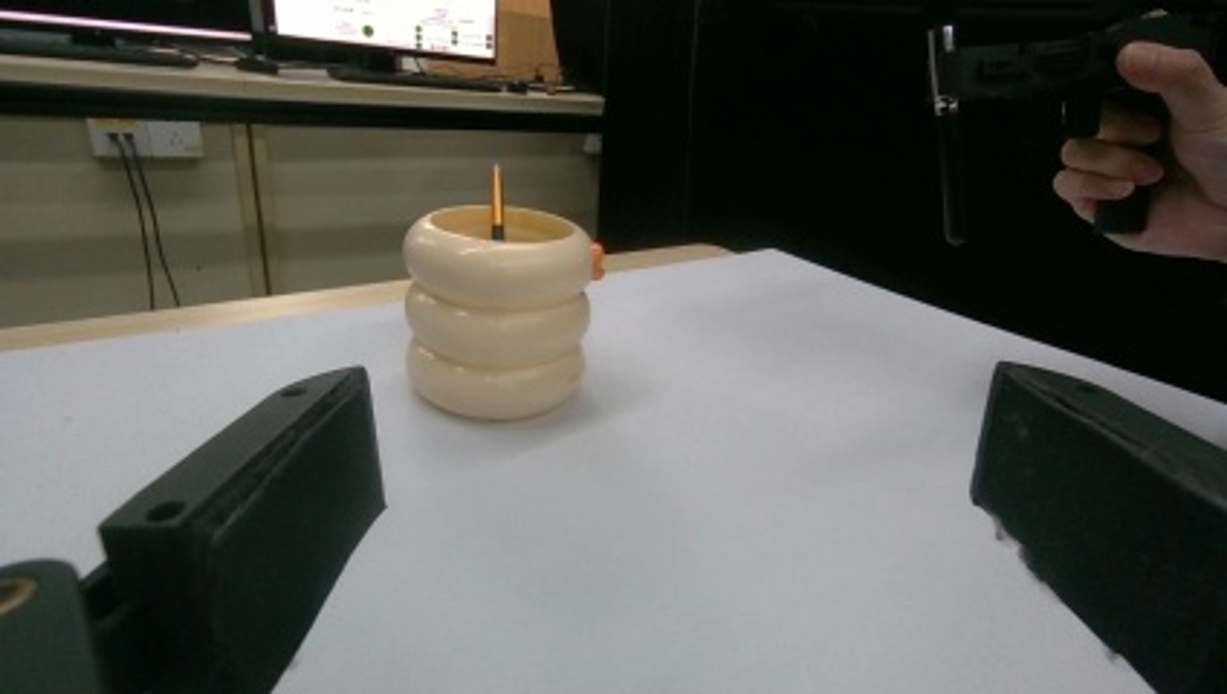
1. Using the cream ribbed holder at pixel x=496, y=316 as the origin, is the thin yellow pencil at pixel x=496, y=198 up or down along the image's vertical axis?
Up.
2. Is the cream ribbed holder at pixel x=496, y=316 narrower than a width of 17 centimetres? True or false?
True.
